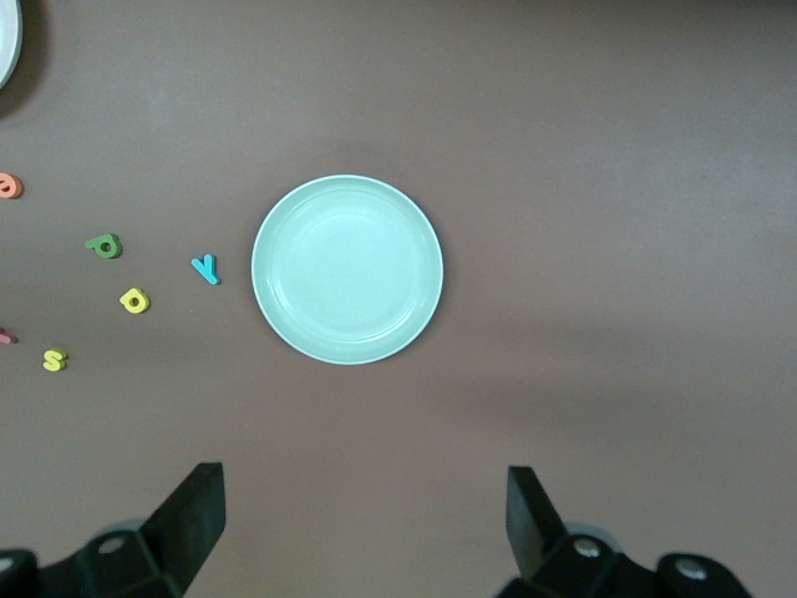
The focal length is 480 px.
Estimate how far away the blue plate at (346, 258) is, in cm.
50.0
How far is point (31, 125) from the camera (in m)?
0.50
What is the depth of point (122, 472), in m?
0.58
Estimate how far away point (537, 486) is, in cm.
13.1
